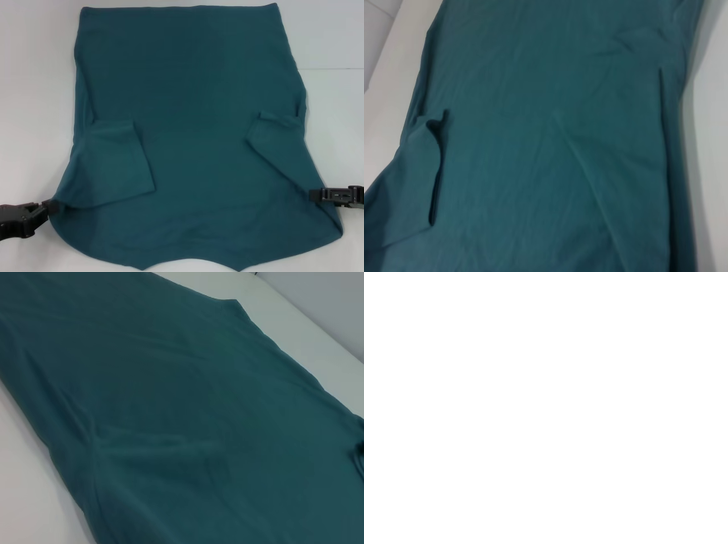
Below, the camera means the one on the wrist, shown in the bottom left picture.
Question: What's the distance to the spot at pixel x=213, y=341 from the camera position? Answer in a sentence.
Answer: It's roughly 67.4 centimetres from the lens.

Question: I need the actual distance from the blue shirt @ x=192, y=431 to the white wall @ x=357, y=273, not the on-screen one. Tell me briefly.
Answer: Roughly 85.7 centimetres in a straight line.

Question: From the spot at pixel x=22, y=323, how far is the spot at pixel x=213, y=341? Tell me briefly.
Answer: roughly 28.9 centimetres

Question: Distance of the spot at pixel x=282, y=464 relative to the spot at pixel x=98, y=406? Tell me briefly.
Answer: Roughly 18.1 centimetres in a straight line.

